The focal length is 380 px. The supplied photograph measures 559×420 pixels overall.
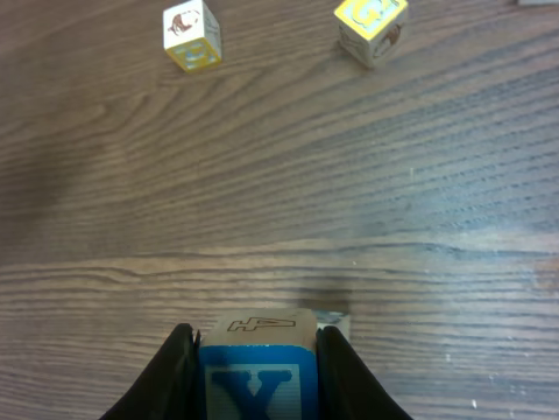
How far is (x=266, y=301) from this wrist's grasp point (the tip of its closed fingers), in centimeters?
12.9

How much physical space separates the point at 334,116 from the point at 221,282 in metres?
0.124

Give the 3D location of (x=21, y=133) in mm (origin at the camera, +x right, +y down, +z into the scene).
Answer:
(-218, -65, 311)

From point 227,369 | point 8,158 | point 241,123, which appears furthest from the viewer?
point 8,158

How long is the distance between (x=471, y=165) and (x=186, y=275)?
0.179 meters

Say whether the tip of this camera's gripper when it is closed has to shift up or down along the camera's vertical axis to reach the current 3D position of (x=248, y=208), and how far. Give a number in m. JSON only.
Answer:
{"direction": "up", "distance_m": 0.036}

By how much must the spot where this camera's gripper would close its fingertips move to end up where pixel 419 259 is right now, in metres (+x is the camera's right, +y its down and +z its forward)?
(0.077, -0.008, 0.109)

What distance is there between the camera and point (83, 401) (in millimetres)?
242

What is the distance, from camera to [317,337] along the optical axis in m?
0.088

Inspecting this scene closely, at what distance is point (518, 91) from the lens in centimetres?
20.7

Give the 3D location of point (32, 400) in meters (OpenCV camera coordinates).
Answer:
(-0.170, 0.131, 0.254)

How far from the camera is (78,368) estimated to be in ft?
0.815

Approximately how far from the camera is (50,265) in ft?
0.896

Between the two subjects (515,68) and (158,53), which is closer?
(515,68)

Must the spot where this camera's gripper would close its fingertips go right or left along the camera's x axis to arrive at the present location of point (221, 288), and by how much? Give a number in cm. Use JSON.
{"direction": "left", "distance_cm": 3.3}

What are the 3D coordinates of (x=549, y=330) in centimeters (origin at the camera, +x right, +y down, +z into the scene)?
(12.7, 5.7, 18.1)

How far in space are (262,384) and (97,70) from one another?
0.304 metres

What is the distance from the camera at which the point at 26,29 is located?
339 mm

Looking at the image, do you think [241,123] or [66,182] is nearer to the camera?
[241,123]

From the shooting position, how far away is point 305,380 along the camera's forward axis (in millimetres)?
79

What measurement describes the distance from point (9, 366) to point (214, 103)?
0.239 m

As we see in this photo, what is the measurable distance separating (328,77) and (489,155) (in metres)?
0.105

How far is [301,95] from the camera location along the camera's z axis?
0.801ft

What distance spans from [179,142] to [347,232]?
13.2cm

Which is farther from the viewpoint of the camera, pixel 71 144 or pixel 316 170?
pixel 71 144

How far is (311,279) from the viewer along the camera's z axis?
217 mm

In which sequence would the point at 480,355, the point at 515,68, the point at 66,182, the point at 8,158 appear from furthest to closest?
the point at 8,158, the point at 66,182, the point at 515,68, the point at 480,355
